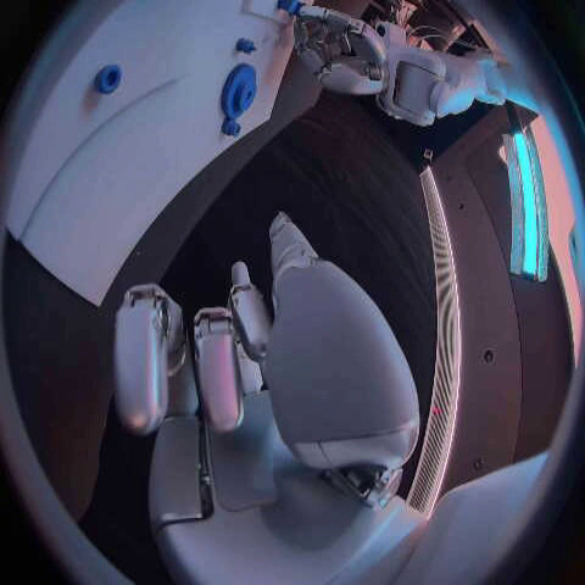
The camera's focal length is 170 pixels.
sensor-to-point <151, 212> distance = 5.3 inches
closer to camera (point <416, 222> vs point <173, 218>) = point <173, 218>
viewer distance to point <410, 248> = 42.9 inches
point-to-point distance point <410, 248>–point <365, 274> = 26.7 inches
